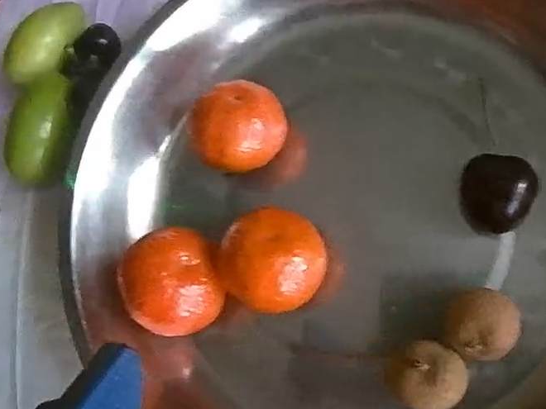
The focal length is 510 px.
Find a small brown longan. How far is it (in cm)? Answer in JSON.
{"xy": [428, 378], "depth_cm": 15.4}
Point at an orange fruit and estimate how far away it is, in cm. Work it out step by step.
Location: (272, 251)
Opposite edges: (228, 231), (317, 287)
Size in the image = sqrt((317 - 228)**2 + (287 - 231)**2) = 105 px
True size ~ 3.6 cm
Distance from the camera = focal length * true size / size in the image = 510 * 3.6 / 105 = 17.5 cm
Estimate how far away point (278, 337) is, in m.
0.187
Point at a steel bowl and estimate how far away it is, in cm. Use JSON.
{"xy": [410, 49], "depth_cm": 20.5}
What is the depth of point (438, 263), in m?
0.184
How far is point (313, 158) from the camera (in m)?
0.202
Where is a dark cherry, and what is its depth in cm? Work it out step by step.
Location: (497, 187)
Opposite edges: (492, 234), (503, 155)
Size in the image = sqrt((503 - 492)**2 + (234 - 155)**2) = 80 px
True size ~ 2.8 cm
Distance from the camera = focal length * true size / size in the image = 510 * 2.8 / 80 = 17.9 cm
